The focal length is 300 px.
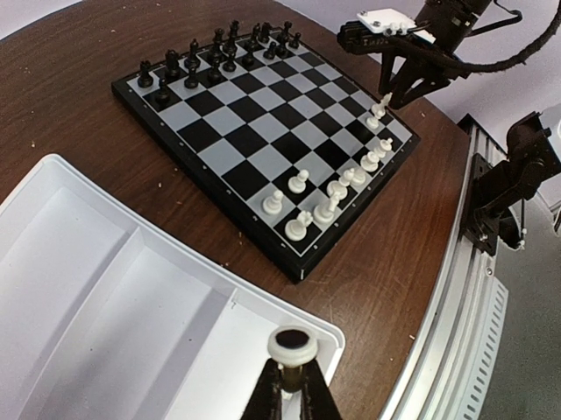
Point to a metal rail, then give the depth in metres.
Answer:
(456, 332), 0.267 metres

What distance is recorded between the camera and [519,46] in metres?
0.345

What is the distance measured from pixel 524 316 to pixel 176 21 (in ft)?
2.222

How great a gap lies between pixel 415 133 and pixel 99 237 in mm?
394

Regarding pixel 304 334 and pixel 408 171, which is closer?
pixel 304 334

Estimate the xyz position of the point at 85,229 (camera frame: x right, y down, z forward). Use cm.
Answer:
(-16.4, 0.9, 20.0)

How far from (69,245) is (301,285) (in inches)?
7.68

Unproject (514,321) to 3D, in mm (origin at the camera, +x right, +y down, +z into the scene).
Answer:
(303, 139, 301)

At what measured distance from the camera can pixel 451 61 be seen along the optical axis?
230 mm

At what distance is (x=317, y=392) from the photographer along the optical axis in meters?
0.070

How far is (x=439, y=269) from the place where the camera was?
29.9 cm

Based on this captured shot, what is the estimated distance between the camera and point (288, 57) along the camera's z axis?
36.4cm

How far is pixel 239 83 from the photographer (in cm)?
30.7

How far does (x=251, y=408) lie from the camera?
64mm

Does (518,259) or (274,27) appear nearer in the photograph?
(518,259)

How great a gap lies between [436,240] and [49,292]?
0.387m

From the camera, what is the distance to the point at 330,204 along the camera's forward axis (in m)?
0.252
